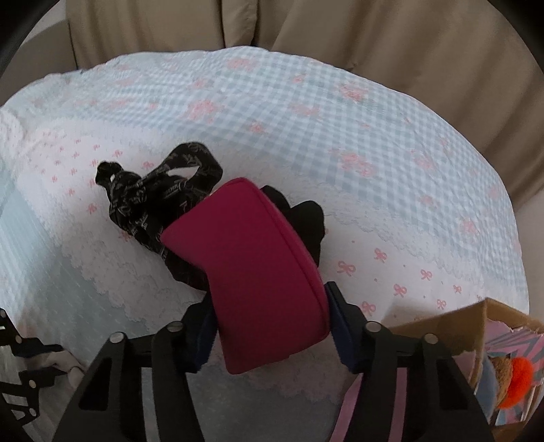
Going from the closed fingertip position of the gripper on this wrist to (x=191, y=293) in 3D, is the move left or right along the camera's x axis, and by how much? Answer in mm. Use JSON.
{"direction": "left", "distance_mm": 54}

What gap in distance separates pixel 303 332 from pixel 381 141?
0.255 m

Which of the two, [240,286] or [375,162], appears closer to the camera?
[240,286]

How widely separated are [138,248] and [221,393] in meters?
0.119

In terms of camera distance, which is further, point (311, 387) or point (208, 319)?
point (311, 387)

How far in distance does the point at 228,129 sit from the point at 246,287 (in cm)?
17.8

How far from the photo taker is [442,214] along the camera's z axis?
0.631 feet

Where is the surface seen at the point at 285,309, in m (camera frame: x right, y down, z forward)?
(0.006, 0.034, 0.089)

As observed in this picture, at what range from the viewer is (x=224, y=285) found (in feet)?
0.302

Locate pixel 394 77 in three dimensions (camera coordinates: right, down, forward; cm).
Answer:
(31.4, -40.0, 35.1)

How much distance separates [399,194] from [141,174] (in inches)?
10.30

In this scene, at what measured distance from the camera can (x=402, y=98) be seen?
259 millimetres

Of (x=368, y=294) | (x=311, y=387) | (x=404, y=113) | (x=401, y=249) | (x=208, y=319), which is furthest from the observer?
(x=404, y=113)

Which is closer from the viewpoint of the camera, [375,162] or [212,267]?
[212,267]

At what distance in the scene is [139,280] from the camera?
0.410 feet

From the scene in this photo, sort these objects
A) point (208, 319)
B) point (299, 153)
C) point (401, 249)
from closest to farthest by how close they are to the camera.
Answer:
point (208, 319)
point (401, 249)
point (299, 153)

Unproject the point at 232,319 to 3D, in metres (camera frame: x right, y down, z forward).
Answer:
(-0.018, 0.040, 0.090)

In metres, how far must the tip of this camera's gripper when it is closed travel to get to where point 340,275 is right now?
0.052

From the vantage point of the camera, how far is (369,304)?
13.8 cm

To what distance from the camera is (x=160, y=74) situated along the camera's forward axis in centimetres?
27.4

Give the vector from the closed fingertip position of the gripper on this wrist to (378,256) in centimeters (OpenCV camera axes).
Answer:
(8.7, -1.7, 2.7)

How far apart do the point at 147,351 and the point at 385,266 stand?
6.72 inches

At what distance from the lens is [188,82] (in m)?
0.254

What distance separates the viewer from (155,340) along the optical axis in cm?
6.3

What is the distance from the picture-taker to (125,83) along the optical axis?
260mm

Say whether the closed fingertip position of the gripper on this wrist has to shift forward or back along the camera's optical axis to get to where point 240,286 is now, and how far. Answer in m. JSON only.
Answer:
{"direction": "back", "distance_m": 0.038}

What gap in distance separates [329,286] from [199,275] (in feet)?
0.250
